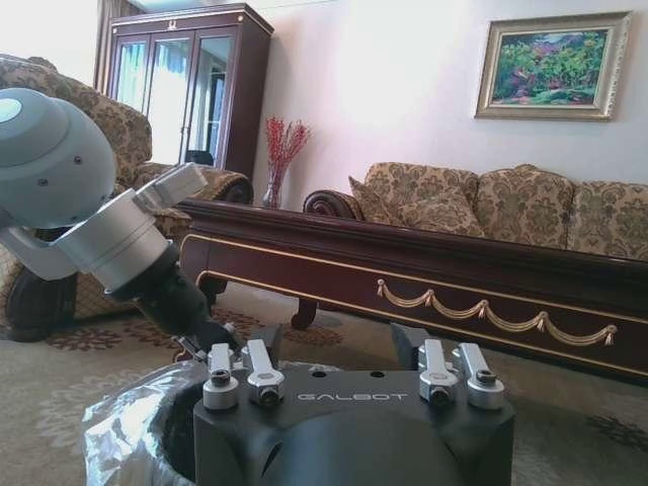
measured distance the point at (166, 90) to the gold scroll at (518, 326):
3629 millimetres
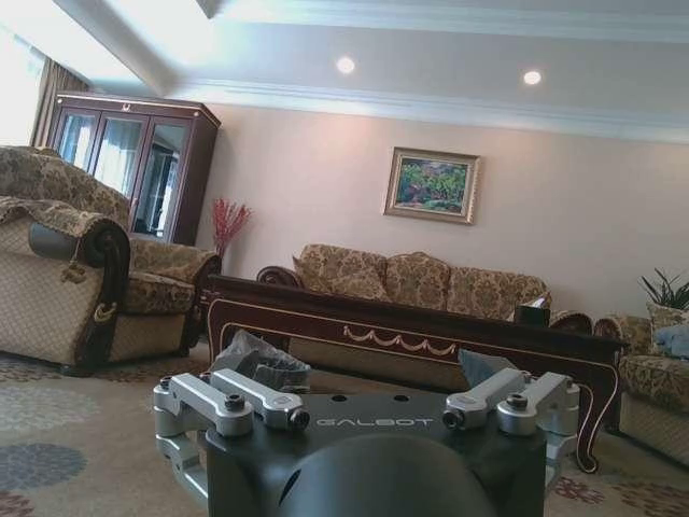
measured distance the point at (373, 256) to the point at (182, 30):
2517 millimetres
